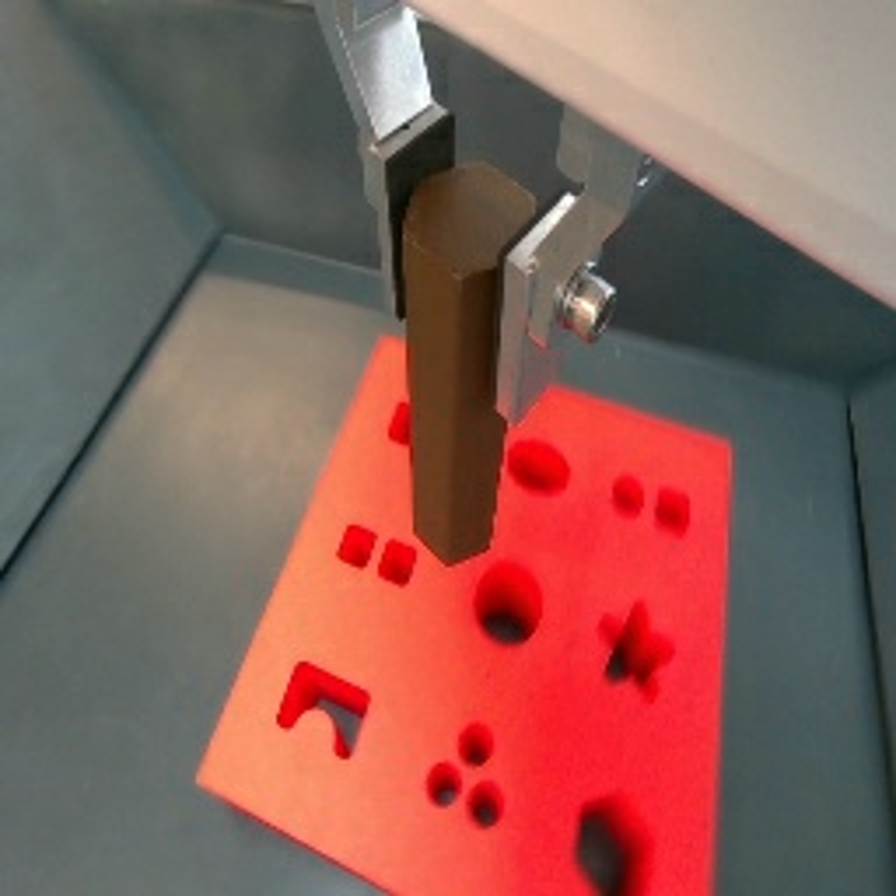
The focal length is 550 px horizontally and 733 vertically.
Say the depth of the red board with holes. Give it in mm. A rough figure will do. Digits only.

264

